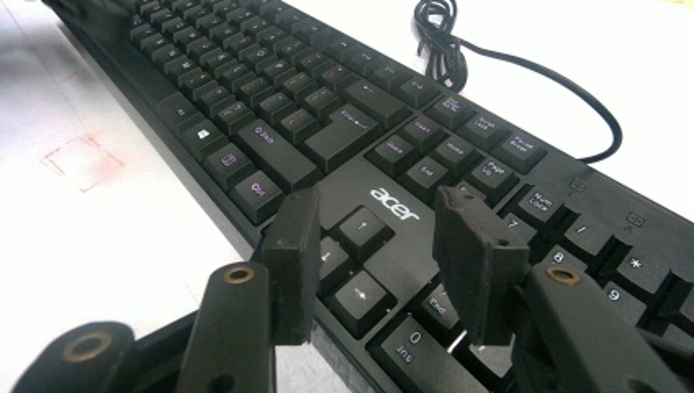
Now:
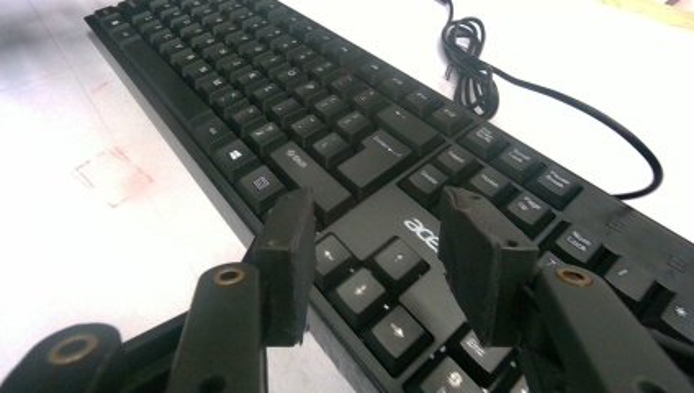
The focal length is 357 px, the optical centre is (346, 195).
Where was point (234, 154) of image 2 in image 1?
[202, 134]
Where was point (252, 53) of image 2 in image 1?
[222, 35]
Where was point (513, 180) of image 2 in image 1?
[478, 147]
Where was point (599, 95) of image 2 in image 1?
[570, 66]
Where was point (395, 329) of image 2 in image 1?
[357, 293]
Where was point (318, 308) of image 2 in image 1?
hidden
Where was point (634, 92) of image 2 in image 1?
[604, 62]
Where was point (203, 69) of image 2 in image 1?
[172, 53]
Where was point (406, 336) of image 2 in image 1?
[369, 299]
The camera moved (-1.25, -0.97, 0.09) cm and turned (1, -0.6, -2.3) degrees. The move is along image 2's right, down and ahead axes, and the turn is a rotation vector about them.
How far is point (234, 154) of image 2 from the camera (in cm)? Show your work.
Same point in image 1: (202, 134)
Lens distortion: small
With the camera's turn undone = (202, 134) rotated by (-1, 0.6, 2.3) degrees = (209, 135)
Disparity in x = 209 − 234 = -25 px
Pixels from centre = 209 − 346 = -137 px
Depth = (focal length × move right − pixels from centre × move ahead) / disparity = (357 × (-1.25) − (-137) × 0.09) / (-25) = (-446.25 − (-12.33)) / (-25) = -433.92 / (-25) = 17.4 cm
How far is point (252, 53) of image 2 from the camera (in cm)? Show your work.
Same point in image 1: (222, 35)
Lens distortion: small
With the camera's turn undone = (222, 35) rotated by (-1, 0.6, 2.3) degrees = (233, 38)
Disparity in x = 233 − 252 = -19 px
Pixels from centre = 233 − 346 = -113 px
Depth = (focal length × move right − pixels from centre × move ahead) / disparity = (357 × (-1.25) − (-113) × 0.09) / (-19) = (-446.25 − (-10.17)) / (-19) = -436.08 / (-19) = 23.0 cm
